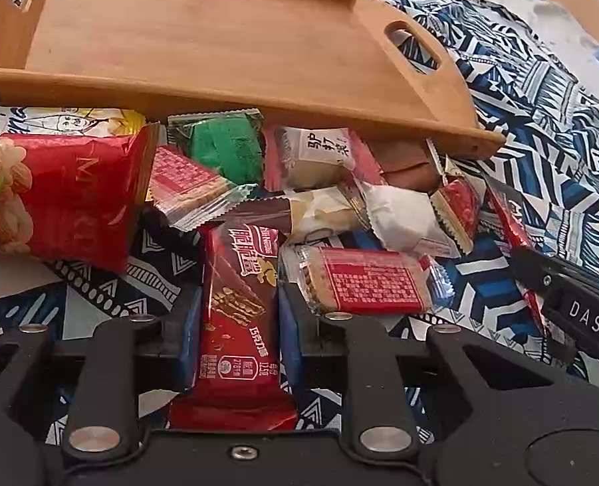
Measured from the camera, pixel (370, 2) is 46 centimeters away.
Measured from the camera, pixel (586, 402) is 7 centimeters away.
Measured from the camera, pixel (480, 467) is 6 centimeters away.
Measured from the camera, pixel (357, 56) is 39 centimeters away.
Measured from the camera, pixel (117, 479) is 5 centimeters away.
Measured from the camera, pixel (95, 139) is 15 centimeters away.
